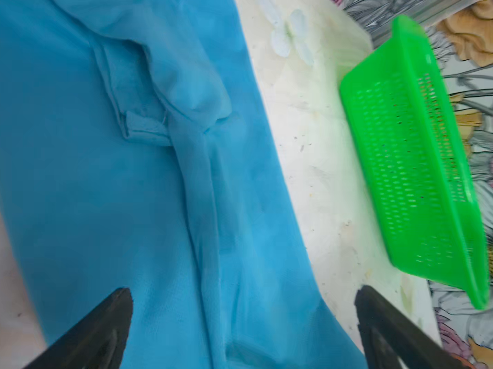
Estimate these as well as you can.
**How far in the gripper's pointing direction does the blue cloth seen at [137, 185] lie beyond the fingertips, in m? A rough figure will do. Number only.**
0.06

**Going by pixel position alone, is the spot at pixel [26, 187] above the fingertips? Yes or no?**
yes

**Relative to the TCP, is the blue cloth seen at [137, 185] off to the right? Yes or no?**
no

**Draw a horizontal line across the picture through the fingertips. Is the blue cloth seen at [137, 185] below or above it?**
above

